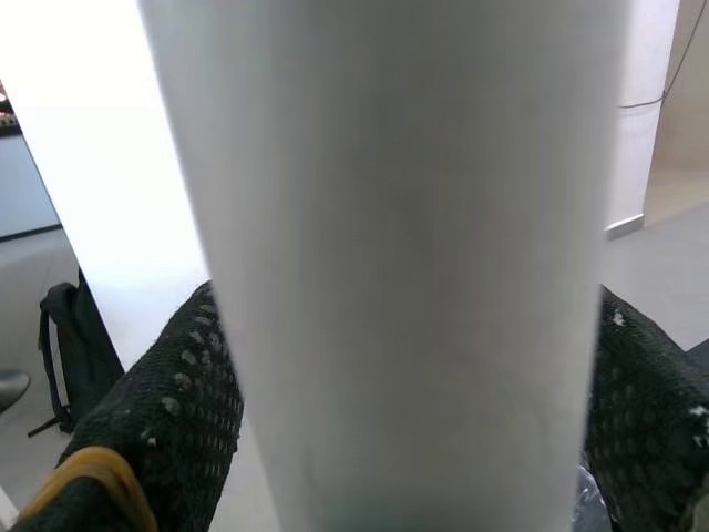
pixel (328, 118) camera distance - 49 mm.
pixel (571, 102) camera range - 53 mm.
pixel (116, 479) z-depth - 51 mm.
